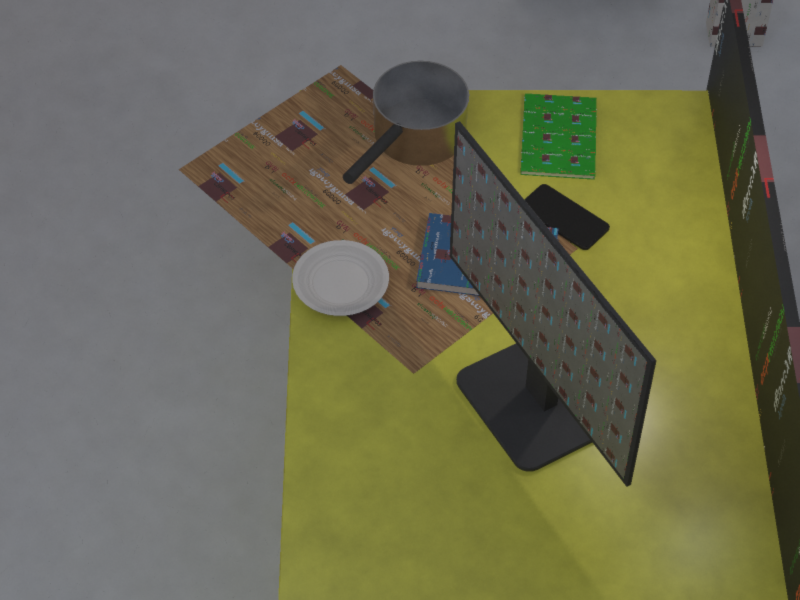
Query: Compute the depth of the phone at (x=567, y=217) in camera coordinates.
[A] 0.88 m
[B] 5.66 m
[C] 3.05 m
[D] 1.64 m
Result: [C]
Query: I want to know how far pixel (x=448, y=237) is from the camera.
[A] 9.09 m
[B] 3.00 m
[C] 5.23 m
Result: [B]
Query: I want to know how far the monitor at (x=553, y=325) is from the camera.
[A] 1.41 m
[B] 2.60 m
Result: [B]
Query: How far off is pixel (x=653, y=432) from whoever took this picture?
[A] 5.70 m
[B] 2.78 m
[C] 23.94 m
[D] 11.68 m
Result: [B]
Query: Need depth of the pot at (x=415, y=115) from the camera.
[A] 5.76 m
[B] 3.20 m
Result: [B]
